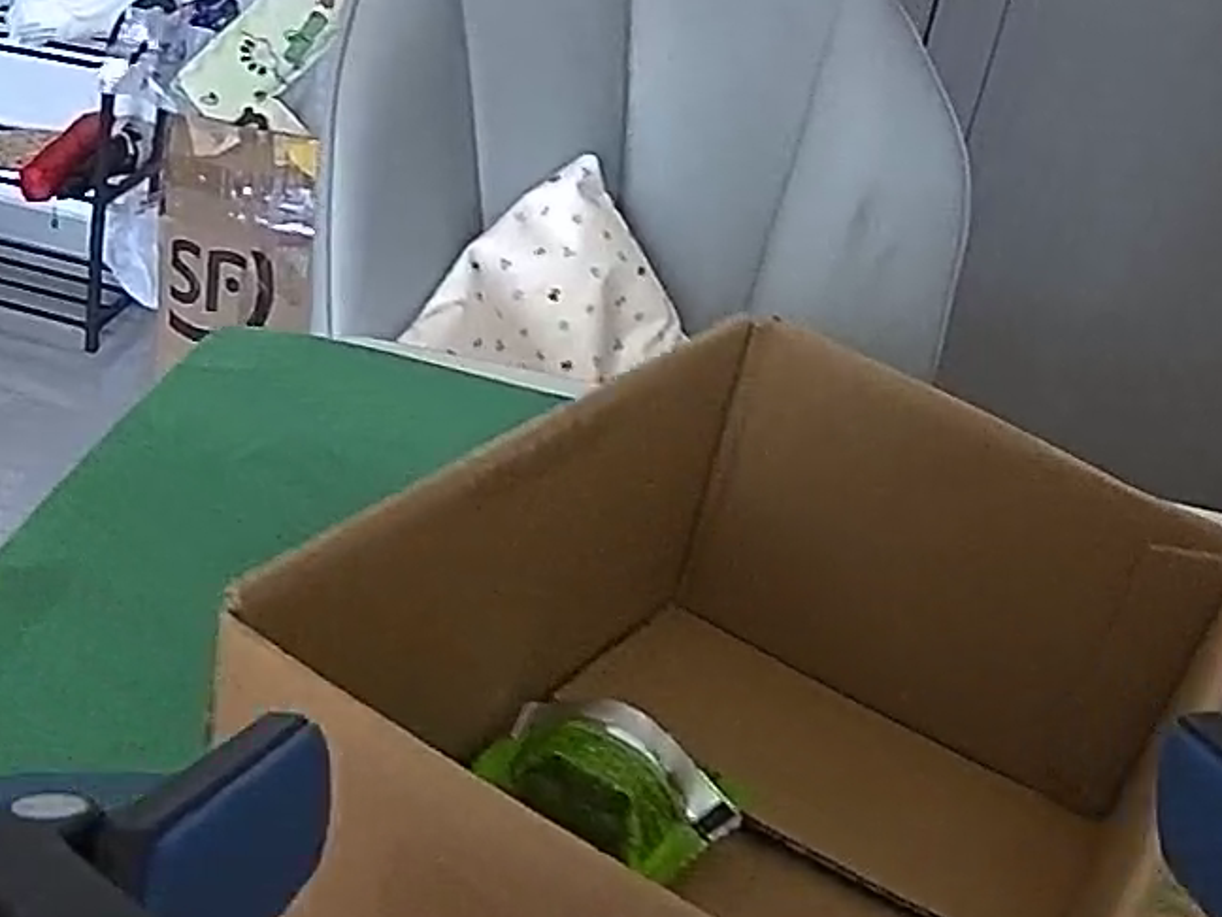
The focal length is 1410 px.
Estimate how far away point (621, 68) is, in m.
0.908
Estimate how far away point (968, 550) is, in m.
0.364
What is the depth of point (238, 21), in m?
1.535
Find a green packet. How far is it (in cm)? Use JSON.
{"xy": [602, 772], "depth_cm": 30.2}
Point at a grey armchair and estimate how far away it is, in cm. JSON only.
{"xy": [760, 108], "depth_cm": 94.5}
